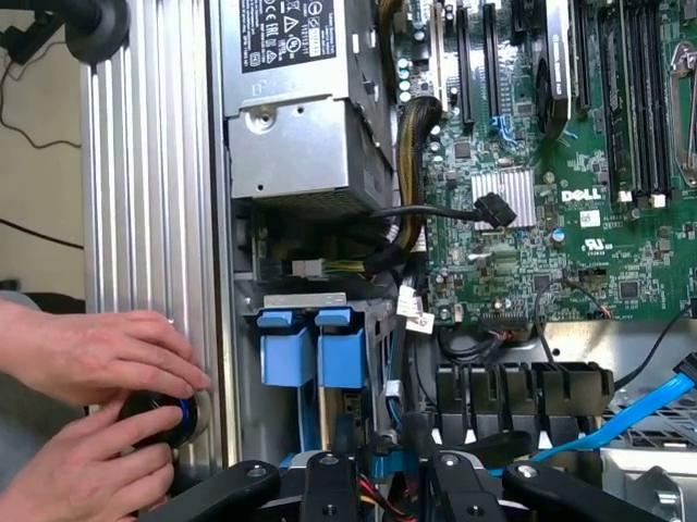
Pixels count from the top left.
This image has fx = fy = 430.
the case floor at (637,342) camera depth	321 mm
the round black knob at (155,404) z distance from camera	368 mm
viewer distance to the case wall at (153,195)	433 mm
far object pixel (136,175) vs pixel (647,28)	pixel (136,175)
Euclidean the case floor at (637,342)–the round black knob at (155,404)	393 mm
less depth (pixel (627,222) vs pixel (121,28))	pixel (627,222)
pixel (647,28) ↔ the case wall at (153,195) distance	442 mm
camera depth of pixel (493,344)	317 mm
